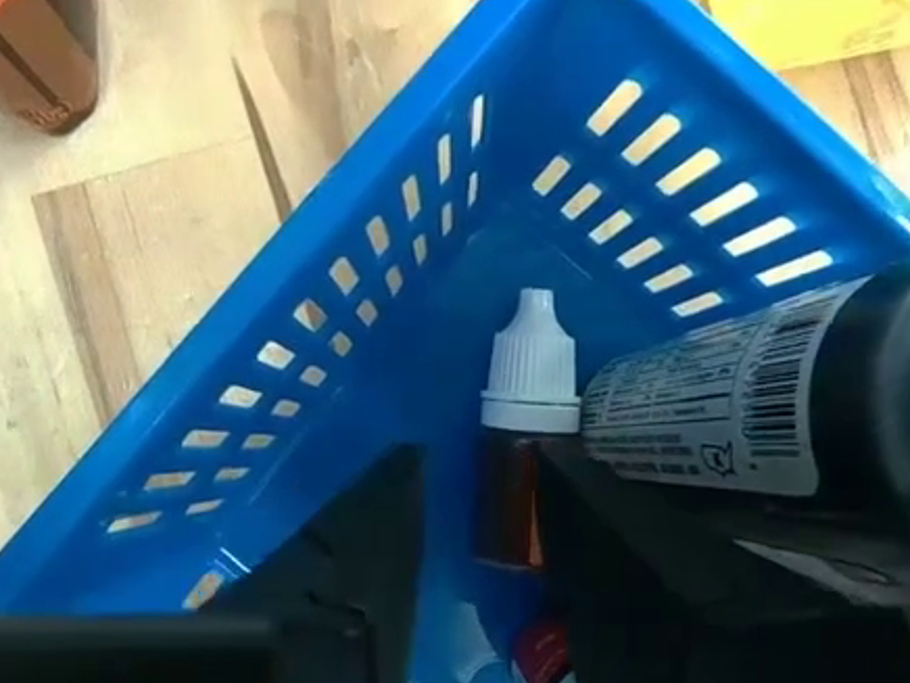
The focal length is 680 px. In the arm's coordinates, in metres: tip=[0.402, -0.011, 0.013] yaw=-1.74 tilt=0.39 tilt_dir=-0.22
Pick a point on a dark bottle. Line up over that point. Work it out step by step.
Dark bottle: pixel (808, 410)
Going straight down, the gripper lands at: (488, 474)
Gap right in the image ≈ 0.024 m
Gap up in the image ≈ 0.013 m
Image right, in the arm's axes = (cos(yaw), sin(yaw)) = (cos(-1.74), sin(-1.74)) = (-0.168, -0.986)
Image up, in the arm's axes = (-sin(yaw), cos(yaw)) = (0.986, -0.168)
Move = gap right × image right + gap up × image up = 0.024 × (-0.168, -0.986) + 0.013 × (0.986, -0.168) = (0.009, -0.026) m
Target = tip + move = (0.402, -0.011) + (0.009, -0.026) = (0.411, -0.037) m
Length of the move = √(0.009² + (-0.026)²) = 0.028 m
Lined up already (within 0.02 m)? 0.028 ≥ 0.02, so no
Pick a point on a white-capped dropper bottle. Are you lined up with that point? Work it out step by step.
White-capped dropper bottle: pixel (520, 416)
Going straight down, the gripper lands at: (488, 474)
Gap right in the image ≈ 0.005 m
Gap up in the image ≈ 0.010 m
Image right, in the arm's axes = (cos(yaw), sin(yaw)) = (cos(-1.74), sin(-1.74)) = (-0.168, -0.986)
Image up, in the arm's axes = (-sin(yaw), cos(yaw)) = (0.986, -0.168)
Move = gap right × image right + gap up × image up = 0.005 × (-0.168, -0.986) + 0.010 × (0.986, -0.168) = (0.009, -0.007) m
Target = tip + move = (0.402, -0.011) + (0.009, -0.007) = (0.411, -0.018) m
Length of the move = √(0.009² + (-0.007)²) = 0.011 m
Lined up (within 0.02 m)? 0.011 < 0.02, so yes
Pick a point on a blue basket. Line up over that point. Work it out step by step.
Blue basket: pixel (330, 387)
Going straight down, the gripper lands at: (488, 474)
Gap right in the image ≈ -0.028 m
Gap up in the image ≈ 0.016 m
Image right, in the arm's axes = (cos(yaw), sin(yaw)) = (cos(-1.74), sin(-1.74)) = (-0.168, -0.986)
Image up, in the arm's axes = (-sin(yaw), cos(yaw)) = (0.986, -0.168)
Move = gap right × image right + gap up × image up = -0.028 × (-0.168, -0.986) + 0.016 × (0.986, -0.168) = (0.020, 0.025) m
Target = tip + move = (0.402, -0.011) + (0.020, 0.025) = (0.422, 0.014) m
Length of the move = √(0.020² + 0.025²) = 0.032 m
Lined up already (within 0.02 m)? 0.032 ≥ 0.02, so no
